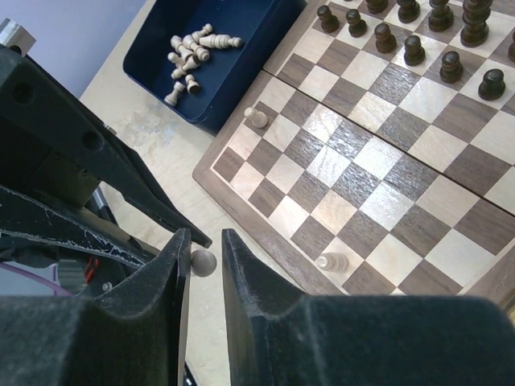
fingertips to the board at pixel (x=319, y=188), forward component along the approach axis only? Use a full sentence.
Ignoring sideways offset, the board at pixel (x=319, y=188) is ahead of the fingertips along the tool axis by 0.124 m.
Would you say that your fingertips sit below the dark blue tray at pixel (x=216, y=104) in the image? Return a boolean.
True.
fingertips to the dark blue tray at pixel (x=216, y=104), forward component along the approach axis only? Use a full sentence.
Ignoring sideways offset, the dark blue tray at pixel (x=216, y=104) is ahead of the fingertips along the tool axis by 0.234 m.
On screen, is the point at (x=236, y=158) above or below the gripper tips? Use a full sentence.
In the camera image, the point at (x=236, y=158) is above the gripper tips.
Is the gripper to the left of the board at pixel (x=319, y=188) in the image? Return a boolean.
True
